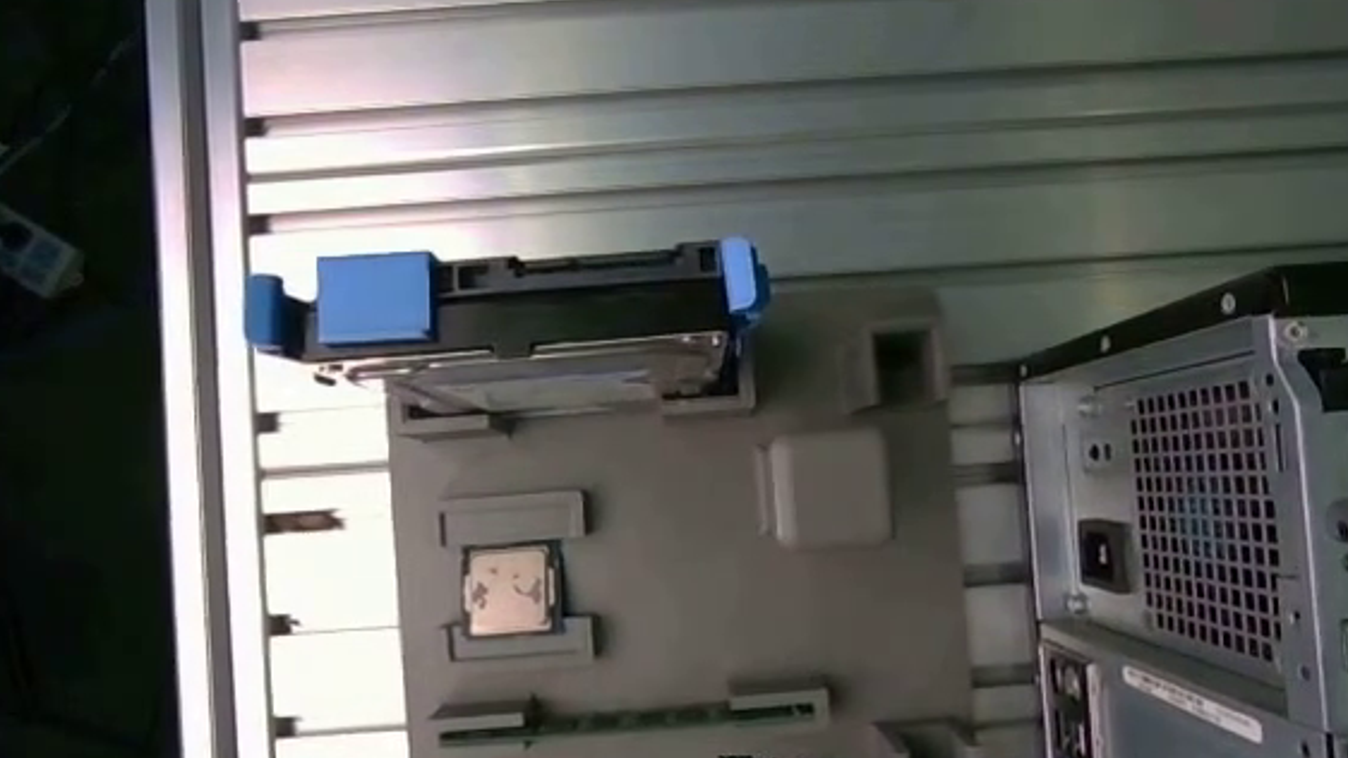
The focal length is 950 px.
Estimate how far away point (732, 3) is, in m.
0.385
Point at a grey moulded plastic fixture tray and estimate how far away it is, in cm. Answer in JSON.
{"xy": [843, 644], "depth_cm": 36.7}
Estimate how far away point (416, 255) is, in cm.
21.7
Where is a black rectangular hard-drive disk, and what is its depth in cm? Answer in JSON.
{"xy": [509, 317], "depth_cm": 22.1}
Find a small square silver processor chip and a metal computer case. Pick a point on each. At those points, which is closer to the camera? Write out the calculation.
Small square silver processor chip: at (509, 591), depth ≈ 35.6 cm
Metal computer case: at (1226, 644), depth ≈ 26.3 cm
Compare the depths: 26.3 < 35.6
Closer: metal computer case
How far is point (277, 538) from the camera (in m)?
0.372
